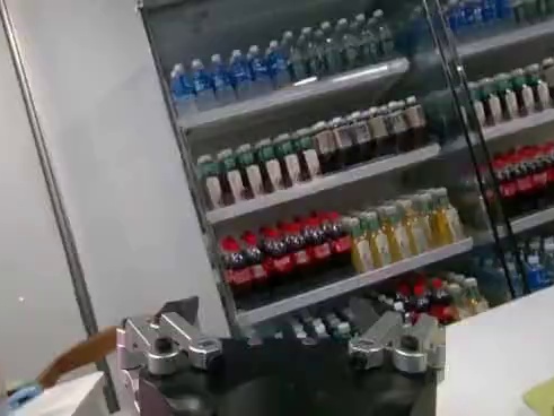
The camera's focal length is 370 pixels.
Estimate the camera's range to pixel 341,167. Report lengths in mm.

1389 millimeters from the camera.

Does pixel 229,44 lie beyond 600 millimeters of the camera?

yes

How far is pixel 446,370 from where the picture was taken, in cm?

The camera is 45.7 centimeters from pixel 446,370.

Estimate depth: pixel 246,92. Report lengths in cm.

Roughly 135.5 centimeters.

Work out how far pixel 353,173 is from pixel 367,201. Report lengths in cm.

Around 42.8 centimeters, point to point.

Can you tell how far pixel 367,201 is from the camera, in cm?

170.9 centimeters, roughly.

